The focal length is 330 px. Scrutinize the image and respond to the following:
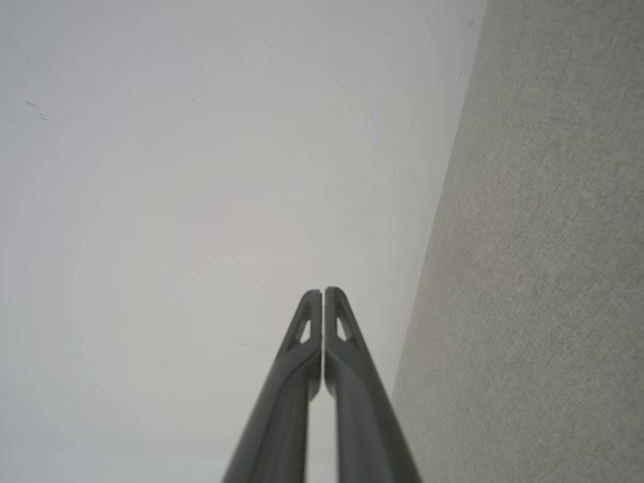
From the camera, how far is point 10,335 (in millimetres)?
595

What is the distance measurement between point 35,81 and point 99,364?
0.52 metres

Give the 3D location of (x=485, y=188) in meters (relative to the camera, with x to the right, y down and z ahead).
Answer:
(0.137, -0.045, 0.279)

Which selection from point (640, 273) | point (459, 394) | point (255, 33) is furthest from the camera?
point (255, 33)

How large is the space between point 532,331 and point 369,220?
37.7 centimetres

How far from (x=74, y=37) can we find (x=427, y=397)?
67.5cm

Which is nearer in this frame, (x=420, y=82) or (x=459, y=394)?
(x=459, y=394)

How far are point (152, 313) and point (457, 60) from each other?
0.68m

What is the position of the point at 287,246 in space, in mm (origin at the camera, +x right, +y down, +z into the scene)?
(-62, 10, 577)

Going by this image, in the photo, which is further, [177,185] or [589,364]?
[177,185]

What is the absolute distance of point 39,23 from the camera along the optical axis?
43.3cm

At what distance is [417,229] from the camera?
1.924 ft

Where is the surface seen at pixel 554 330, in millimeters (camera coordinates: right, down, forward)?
(133, 51, 189)

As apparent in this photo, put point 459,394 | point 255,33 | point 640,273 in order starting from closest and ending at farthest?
1. point 640,273
2. point 459,394
3. point 255,33

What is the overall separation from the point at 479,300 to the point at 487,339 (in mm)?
31

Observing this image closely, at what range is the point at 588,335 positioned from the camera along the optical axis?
6.54 inches

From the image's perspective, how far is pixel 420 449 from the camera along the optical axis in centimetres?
40.1

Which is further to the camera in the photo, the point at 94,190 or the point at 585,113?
the point at 94,190

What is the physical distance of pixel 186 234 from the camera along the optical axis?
1.828ft

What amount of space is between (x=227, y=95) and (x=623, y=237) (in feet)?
1.59

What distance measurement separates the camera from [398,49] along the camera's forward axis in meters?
0.48

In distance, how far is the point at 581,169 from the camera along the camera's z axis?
17.5cm

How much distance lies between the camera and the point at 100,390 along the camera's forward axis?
664 millimetres
